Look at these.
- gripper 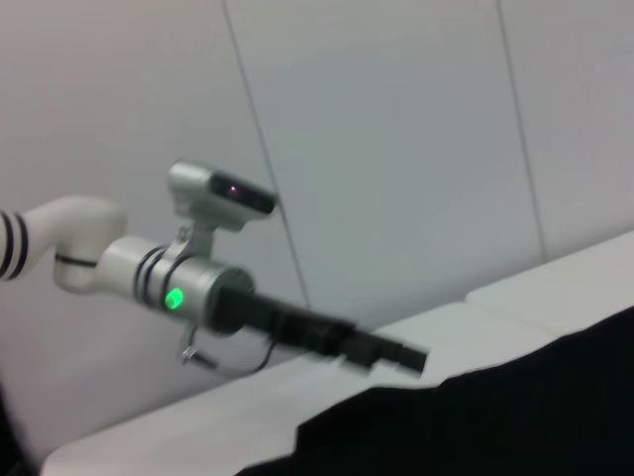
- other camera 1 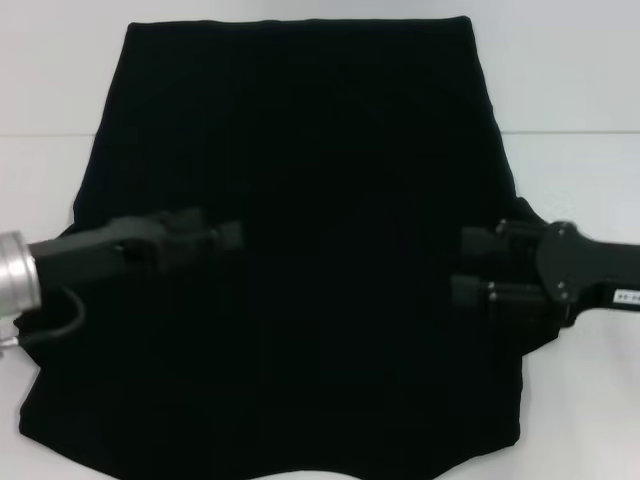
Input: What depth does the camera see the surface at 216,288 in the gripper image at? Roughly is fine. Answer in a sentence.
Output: The estimated depth of the surface at 216,288 in the gripper image from the camera is 500 mm.
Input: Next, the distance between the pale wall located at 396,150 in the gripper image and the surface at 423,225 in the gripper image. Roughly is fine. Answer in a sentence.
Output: The distance from the pale wall located at 396,150 in the gripper image to the surface at 423,225 in the gripper image is 119 mm.
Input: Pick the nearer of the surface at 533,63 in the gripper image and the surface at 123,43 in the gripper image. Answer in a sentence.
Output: Measured from the camera, the closer of the surface at 533,63 in the gripper image and the surface at 123,43 in the gripper image is the surface at 123,43 in the gripper image.
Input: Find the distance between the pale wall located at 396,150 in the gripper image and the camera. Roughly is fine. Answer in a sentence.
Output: The image puts the pale wall located at 396,150 in the gripper image at a depth of 847 mm.
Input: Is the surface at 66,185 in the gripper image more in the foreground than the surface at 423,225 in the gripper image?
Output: yes
